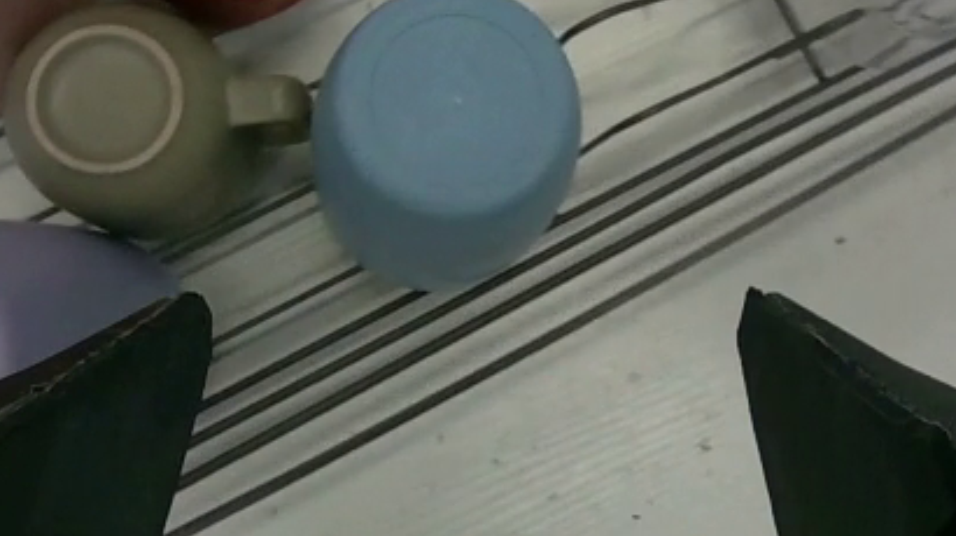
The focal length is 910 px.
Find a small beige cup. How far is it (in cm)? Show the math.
Position in the image: (136, 127)
Endpoints: (20, 61), (253, 183)
Size in pixels = √((253 - 20)² + (183 - 61)²) = 263 px
Physical size ≈ 7.0 cm
Depth = focal length · physical size / size in pixels = 910 · 7.0 / 263 = 24.2 cm
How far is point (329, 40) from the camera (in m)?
0.322
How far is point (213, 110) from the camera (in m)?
0.245
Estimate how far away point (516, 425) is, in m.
0.319
